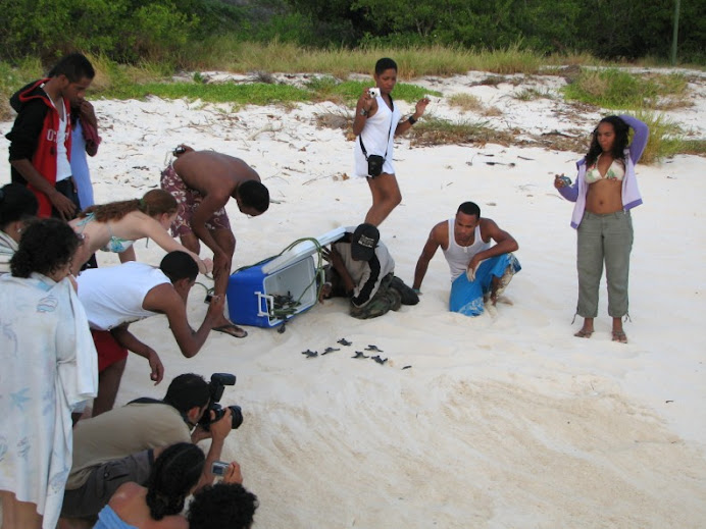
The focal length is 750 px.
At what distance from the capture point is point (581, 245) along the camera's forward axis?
205 inches

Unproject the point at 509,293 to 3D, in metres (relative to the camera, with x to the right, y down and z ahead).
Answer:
(1.26, 0.23, 6.04)

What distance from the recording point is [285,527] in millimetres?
3289

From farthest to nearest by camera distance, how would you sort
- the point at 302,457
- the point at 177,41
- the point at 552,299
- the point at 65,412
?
the point at 177,41 > the point at 552,299 > the point at 302,457 > the point at 65,412

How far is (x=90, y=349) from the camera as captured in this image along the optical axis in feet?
8.99

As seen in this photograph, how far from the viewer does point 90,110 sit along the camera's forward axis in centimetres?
479

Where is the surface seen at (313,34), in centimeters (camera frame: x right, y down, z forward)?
(-104, -612, 1994)

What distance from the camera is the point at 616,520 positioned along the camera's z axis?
339 cm

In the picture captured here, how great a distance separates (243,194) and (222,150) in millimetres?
4399

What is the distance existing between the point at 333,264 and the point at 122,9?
30.7 ft

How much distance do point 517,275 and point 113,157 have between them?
4764 millimetres

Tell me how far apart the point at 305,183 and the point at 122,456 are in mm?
5795

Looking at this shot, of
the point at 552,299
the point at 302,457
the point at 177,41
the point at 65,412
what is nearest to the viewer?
the point at 65,412

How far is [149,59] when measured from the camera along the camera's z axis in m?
12.7

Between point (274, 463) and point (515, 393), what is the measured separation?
5.00ft

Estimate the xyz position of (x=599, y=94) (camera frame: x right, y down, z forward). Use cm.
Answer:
(406, -281, 1238)

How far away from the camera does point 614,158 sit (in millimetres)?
5043

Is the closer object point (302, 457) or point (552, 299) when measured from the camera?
point (302, 457)

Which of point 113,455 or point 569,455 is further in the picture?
point 569,455

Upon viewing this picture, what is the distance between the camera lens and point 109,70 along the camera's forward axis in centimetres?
1070

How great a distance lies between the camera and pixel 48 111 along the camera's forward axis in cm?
437

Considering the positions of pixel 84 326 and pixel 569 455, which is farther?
pixel 569 455

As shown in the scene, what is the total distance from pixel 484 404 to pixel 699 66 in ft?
55.3
